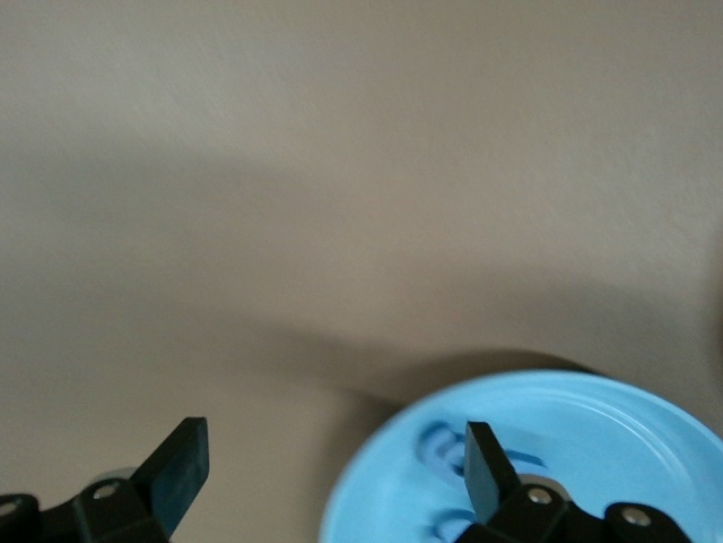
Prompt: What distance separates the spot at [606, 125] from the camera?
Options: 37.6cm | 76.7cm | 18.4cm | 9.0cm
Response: 18.4cm

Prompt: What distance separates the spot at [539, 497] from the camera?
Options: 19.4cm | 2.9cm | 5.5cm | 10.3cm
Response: 10.3cm

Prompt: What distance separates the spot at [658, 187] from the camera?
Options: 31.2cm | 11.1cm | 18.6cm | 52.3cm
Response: 18.6cm

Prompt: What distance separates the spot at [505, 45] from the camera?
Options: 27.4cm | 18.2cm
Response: 18.2cm

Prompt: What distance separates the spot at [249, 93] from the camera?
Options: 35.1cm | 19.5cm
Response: 19.5cm

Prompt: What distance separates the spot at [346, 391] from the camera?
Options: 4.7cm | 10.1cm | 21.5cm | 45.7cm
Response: 21.5cm

